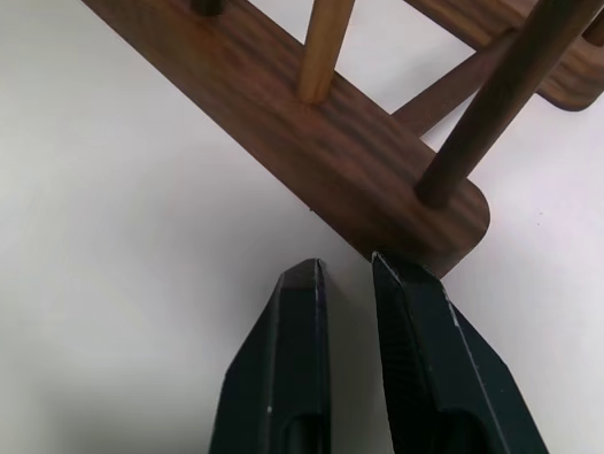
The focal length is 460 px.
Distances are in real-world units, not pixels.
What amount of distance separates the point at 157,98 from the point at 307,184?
0.049 metres

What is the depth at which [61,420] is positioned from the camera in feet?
0.271

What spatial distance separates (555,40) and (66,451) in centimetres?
10.4

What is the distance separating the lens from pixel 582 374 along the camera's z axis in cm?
10.1

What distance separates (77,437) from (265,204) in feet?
0.205

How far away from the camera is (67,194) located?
0.106 meters

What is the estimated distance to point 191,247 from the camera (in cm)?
10.4

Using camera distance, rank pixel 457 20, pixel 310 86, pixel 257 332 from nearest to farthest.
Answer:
pixel 257 332 < pixel 310 86 < pixel 457 20

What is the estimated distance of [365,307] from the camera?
101 mm

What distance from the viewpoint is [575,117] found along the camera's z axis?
0.151 metres

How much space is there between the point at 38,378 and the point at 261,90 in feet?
0.255

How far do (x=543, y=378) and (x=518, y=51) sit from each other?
0.233ft

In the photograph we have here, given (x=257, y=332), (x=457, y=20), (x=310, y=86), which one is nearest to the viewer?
(x=257, y=332)

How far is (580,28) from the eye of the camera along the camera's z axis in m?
0.063

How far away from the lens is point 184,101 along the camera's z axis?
125mm

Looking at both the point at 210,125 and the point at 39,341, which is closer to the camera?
the point at 39,341

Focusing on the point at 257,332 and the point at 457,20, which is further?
the point at 457,20

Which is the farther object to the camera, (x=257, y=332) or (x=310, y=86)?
(x=310, y=86)

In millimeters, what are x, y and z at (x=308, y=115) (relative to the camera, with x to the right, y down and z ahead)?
(1, -26, 106)

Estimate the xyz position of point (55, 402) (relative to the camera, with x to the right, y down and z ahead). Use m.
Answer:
(-0.046, 0.033, 0.084)

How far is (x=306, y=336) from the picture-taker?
6.8 centimetres

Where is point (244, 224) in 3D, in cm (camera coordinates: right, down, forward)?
(-1.4, -0.1, 10.8)

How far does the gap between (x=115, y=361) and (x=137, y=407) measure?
0.034 ft
